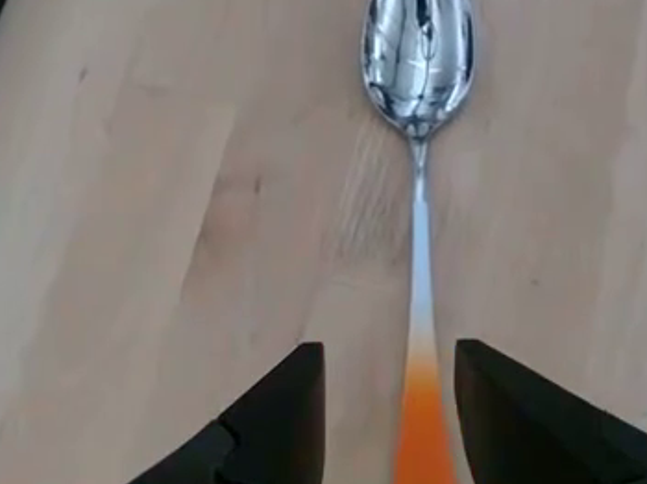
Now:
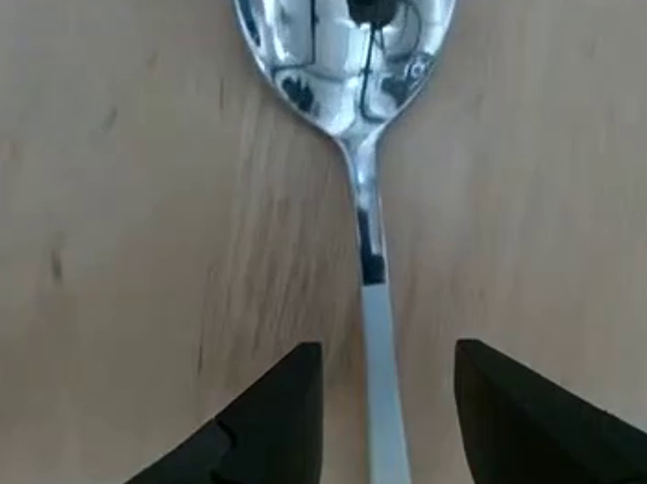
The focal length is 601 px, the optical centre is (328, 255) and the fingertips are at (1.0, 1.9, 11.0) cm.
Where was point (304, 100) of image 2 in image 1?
[387, 109]
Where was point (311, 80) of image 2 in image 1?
[392, 97]
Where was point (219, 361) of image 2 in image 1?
[333, 247]
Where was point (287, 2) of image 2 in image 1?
[385, 50]
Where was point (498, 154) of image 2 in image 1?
[498, 154]
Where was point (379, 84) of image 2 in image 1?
[428, 104]
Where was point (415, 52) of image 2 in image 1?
[448, 86]
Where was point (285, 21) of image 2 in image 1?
[383, 59]
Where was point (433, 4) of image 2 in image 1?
[458, 56]
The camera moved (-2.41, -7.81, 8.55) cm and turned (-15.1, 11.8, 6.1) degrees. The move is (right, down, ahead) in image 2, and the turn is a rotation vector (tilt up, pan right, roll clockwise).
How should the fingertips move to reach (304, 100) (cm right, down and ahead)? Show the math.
Match in image 1: (387, 109)
Lens distortion: small
Without the rotation = (387, 109) rotated by (15.1, -11.8, -6.1) degrees = (235, -75)
Disparity in y = -75 - 100 = -175 px
Pixels from centre = -75 - 255 = -330 px
Depth = (focal length * move down - pixels from centre * move ahead) / disparity = (601 * (-7.81) - (-330) * 8.55) / (-175) = (-4693.81 - (-2821.5)) / (-175) = -1872.31 / (-175) = 10.7 cm
Right of the camera = (x - centre x) * depth / focal length = (304 - 328) * 10.7 / 601 = -0.4 cm
Down from the camera = (y - centre y) * depth / focal length = (100 - 255) * 10.7 / 601 = -2.8 cm
From the fingertips = (right, down, depth) - fingertips = (-0.4, -2.8, 10.7) - (1.0, 1.9, 11.0) = (-1.4, -4.7, -0.3) cm
Between the fingers? no
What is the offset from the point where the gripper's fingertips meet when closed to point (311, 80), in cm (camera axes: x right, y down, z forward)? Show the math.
Match in image 1: (392, 97)
Lens distortion: small
Without the rotation = (392, 97) rotated by (15.1, -11.8, -6.1) degrees = (239, -90)
Disparity in y = -90 - 80 = -170 px
Pixels from centre = -90 - 255 = -345 px
Depth = (focal length * move down - pixels from centre * move ahead) / disparity = (601 * (-7.81) - (-345) * 8.55) / (-170) = (-4693.81 - (-2949.75)) / (-170) = -1744.06 / (-170) = 10.3 cm
Right of the camera = (x - centre x) * depth / focal length = (311 - 328) * 10.3 / 601 = -0.3 cm
Down from the camera = (y - centre y) * depth / focal length = (80 - 255) * 10.3 / 601 = -3.0 cm
From the fingertips = (right, down, depth) - fingertips = (-0.3, -3.0, 10.3) - (1.0, 1.9, 11.0) = (-1.3, -4.9, -0.7) cm
Between the fingers? no
